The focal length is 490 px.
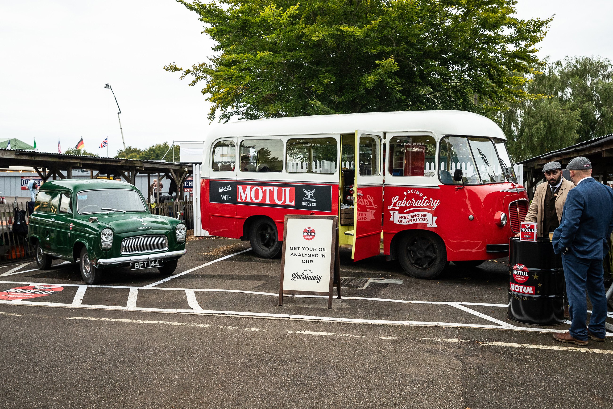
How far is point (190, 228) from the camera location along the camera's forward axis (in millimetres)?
17422

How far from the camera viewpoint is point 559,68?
31.7m

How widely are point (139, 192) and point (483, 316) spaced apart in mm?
7394

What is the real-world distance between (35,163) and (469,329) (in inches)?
507

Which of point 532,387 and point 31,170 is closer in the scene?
point 532,387

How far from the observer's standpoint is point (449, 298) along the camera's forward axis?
287 inches

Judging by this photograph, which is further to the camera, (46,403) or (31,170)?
(31,170)

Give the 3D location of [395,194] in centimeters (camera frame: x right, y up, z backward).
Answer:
(164, 19, -898)

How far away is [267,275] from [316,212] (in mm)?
1600

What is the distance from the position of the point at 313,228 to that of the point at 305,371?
9.22 feet

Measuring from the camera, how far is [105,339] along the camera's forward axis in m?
5.44

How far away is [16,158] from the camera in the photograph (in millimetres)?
12289

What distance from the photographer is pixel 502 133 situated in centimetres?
909

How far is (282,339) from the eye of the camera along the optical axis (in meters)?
5.38

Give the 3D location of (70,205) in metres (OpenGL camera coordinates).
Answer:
(-4.51, -0.01, -9.31)

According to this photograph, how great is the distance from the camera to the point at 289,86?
1650 centimetres

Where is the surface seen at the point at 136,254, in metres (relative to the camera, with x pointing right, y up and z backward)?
(-2.97, -0.87, -8.55)

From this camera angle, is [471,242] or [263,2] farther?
[263,2]

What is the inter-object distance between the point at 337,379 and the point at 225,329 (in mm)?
1955

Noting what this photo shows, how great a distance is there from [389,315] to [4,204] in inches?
404

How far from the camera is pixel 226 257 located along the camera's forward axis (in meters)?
11.4

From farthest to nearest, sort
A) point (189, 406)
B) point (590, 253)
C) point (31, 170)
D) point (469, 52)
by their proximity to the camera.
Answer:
1. point (31, 170)
2. point (469, 52)
3. point (590, 253)
4. point (189, 406)

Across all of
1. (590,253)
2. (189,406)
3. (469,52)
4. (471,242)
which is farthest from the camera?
(469,52)
